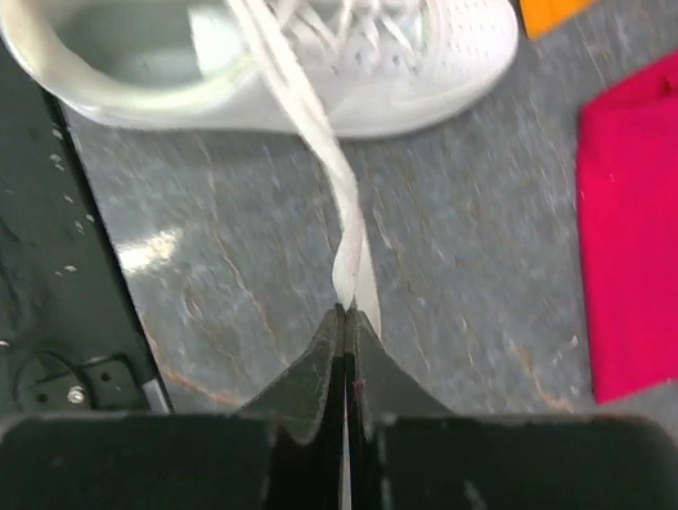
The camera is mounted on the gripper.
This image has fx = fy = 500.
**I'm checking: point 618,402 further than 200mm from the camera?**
yes

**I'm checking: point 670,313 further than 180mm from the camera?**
yes

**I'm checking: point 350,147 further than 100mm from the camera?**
yes

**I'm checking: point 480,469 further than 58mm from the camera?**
no

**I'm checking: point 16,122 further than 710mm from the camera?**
no

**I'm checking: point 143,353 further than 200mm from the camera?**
yes

